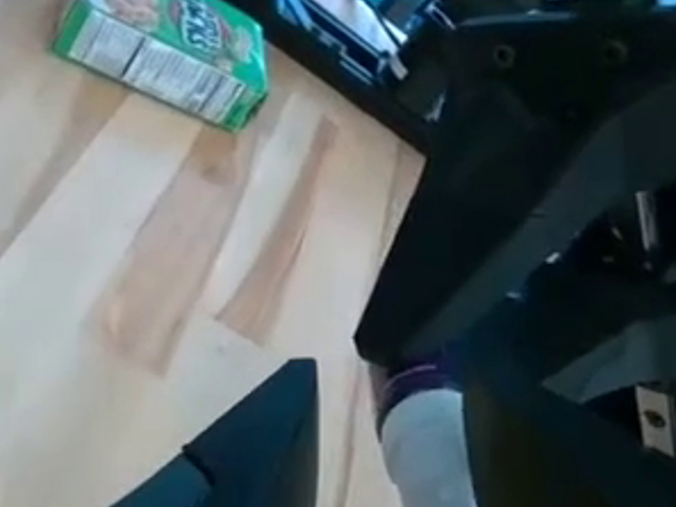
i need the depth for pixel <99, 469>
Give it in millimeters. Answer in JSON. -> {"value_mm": 288}
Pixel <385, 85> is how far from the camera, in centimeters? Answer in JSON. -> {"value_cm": 60.0}
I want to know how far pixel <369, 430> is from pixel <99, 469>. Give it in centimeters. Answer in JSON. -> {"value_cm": 15.1}
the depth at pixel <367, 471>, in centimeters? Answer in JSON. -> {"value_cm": 37.2}
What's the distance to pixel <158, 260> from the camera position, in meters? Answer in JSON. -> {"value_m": 0.374}
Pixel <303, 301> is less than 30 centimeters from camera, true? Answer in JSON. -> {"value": false}
